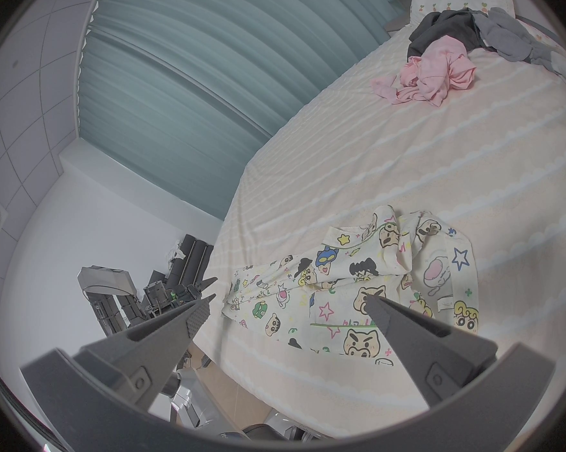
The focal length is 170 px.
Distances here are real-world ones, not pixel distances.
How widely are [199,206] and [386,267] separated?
8.511ft

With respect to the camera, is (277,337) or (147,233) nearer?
(277,337)

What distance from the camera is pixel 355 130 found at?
1.407 feet

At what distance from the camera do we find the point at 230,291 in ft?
1.792

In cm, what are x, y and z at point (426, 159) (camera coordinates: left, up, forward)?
(-25.3, 11.4, 22.1)

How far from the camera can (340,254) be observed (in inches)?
10.76

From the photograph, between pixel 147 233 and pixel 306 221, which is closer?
pixel 306 221

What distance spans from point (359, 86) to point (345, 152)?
0.406 metres

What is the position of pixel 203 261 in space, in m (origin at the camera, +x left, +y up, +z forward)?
(1.117, -0.508, 2.192)

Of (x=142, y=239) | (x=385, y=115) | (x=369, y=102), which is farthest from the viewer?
(x=142, y=239)

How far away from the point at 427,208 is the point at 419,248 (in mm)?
76

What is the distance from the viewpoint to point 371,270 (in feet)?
0.648

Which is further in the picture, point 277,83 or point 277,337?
point 277,83

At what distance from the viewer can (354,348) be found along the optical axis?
0.167 m

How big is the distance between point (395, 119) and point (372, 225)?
0.997ft

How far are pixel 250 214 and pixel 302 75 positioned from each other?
1142mm

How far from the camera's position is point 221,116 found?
4.204ft

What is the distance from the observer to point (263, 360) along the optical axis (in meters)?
0.309

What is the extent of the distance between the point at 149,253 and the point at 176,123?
1.644 metres

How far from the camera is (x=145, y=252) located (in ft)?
5.940

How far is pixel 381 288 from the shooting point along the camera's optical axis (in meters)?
0.192

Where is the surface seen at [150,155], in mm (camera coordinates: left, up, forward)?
(1653, 856, 1630)

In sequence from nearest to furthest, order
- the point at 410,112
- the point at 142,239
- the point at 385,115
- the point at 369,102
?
the point at 410,112 → the point at 385,115 → the point at 369,102 → the point at 142,239
